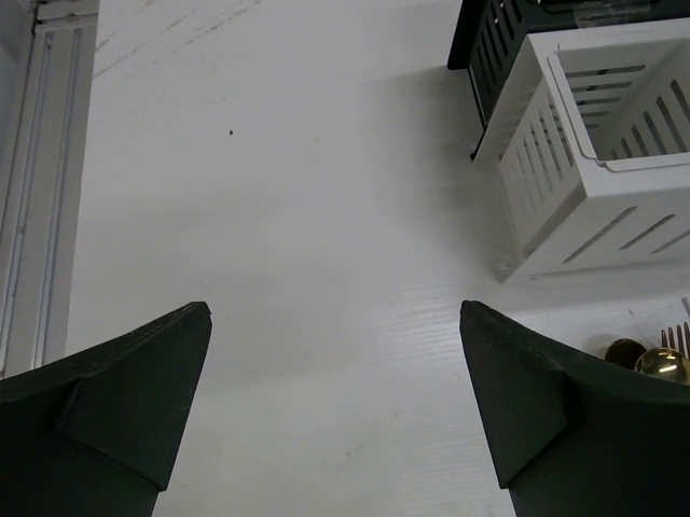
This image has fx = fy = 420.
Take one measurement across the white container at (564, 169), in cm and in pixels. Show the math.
Real span ~ 15.1 cm
Edges: (577, 30), (599, 267)
Apparent span = sqrt((599 - 577)**2 + (267 - 30)**2) = 238 px
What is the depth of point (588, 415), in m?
0.070
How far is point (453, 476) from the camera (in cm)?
27.2
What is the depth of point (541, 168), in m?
0.254
